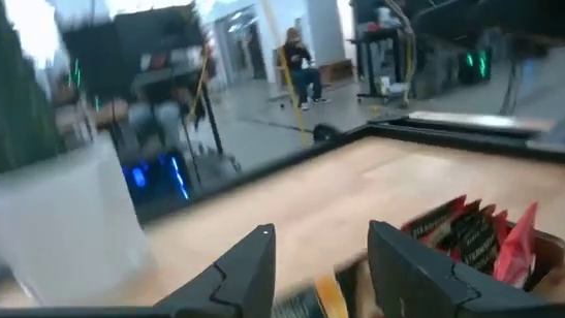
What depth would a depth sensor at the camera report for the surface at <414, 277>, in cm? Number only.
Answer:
7.2
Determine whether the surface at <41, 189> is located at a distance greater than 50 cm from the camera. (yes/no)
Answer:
no
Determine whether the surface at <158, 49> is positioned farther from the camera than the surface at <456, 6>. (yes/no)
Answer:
yes
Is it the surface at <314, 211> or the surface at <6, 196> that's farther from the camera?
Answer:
surface at <314, 211>
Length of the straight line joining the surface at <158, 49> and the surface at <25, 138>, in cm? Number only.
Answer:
259.9
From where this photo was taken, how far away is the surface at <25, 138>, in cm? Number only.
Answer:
30.2
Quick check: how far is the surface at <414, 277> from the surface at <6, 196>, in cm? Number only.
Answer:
32.3
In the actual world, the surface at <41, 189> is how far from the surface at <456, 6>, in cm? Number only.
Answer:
38.3
